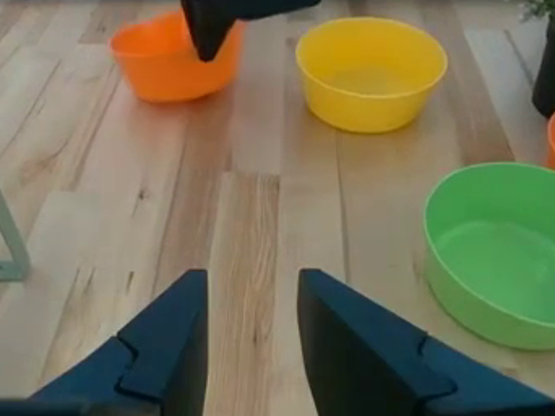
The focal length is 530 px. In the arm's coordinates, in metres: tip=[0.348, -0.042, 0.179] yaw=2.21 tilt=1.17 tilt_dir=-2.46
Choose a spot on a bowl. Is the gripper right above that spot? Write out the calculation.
Bowl: at (169, 62)
Spot straight below the gripper: below the image
Gap right in the image ≈ -0.056 m
Gap up in the image ≈ 0.336 m
Image right, in the arm's axes = (cos(yaw), sin(yaw)) = (cos(2.21), sin(2.21)) = (-0.597, 0.803)
Image up, in the arm's axes = (-sin(yaw), cos(yaw)) = (-0.803, -0.597)
Move = gap right × image right + gap up × image up = -0.056 × (-0.597, 0.803) + 0.336 × (-0.803, -0.597) = (-0.236, -0.246) m
Target = tip + move = (0.348, -0.042) + (-0.236, -0.246) = (0.112, -0.288) m
Distance to move = √((-0.236)² + (-0.246)²) = 0.341 m
Lined up (within 0.02 m)? 0.341 ≥ 0.02, so no
